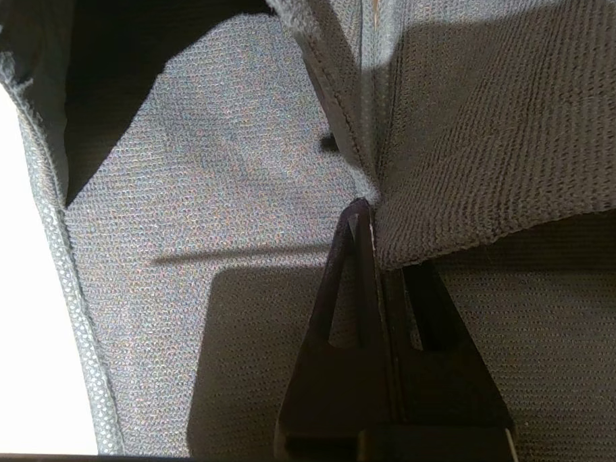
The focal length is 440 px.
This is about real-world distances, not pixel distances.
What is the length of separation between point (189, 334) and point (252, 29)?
0.414 feet

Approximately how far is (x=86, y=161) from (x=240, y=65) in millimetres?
73

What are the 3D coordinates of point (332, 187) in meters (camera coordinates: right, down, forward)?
(0.010, -0.018, 0.178)

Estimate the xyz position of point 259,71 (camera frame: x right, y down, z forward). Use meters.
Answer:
(-0.019, -0.065, 0.182)

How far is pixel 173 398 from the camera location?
175mm

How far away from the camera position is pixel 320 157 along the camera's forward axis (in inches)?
7.03

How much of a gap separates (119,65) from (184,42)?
1.09 inches

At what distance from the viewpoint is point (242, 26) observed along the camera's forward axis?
0.182 metres

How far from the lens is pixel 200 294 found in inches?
6.94

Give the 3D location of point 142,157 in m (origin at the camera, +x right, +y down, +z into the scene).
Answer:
(-0.065, -0.029, 0.177)

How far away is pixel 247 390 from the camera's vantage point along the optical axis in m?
0.171

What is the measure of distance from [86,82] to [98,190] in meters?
0.044

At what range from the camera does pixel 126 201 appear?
176mm

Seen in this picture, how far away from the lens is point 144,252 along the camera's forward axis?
0.577ft

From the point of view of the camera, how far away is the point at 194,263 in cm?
17.6

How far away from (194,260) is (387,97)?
0.099 m

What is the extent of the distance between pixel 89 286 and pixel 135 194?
41 mm

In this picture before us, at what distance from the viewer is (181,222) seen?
0.575ft
